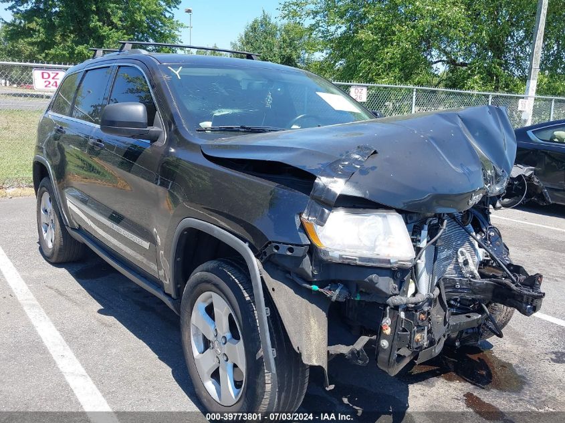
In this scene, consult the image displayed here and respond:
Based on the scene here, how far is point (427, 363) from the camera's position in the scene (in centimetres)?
359

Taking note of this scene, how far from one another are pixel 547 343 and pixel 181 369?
2.69m

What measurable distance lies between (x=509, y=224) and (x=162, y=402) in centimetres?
634

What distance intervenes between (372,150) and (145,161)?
154 cm

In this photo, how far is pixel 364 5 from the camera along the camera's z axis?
20.8 metres

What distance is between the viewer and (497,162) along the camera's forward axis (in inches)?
119

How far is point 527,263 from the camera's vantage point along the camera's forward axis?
578cm

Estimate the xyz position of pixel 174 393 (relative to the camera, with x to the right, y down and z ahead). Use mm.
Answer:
(-644, 1088, 3174)

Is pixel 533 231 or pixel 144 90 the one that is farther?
pixel 533 231

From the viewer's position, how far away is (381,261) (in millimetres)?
2244

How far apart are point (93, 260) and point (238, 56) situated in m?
2.64

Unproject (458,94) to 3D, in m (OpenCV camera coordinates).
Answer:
(5.05, -3.36, 15.24)

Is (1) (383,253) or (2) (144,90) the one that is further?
(2) (144,90)

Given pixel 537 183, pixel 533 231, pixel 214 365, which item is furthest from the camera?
pixel 533 231

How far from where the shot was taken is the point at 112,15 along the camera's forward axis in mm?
31719

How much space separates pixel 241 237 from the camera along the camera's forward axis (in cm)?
255

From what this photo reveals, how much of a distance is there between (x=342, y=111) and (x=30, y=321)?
2925 millimetres

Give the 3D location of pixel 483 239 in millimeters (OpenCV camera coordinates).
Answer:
(1207, 168, 3182)

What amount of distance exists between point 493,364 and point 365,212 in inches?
77.7

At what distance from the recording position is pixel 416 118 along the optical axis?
304cm

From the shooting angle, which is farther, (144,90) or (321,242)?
(144,90)

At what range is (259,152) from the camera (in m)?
2.60

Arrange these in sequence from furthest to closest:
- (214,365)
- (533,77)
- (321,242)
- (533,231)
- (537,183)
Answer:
(533,77) → (533,231) → (537,183) → (214,365) → (321,242)
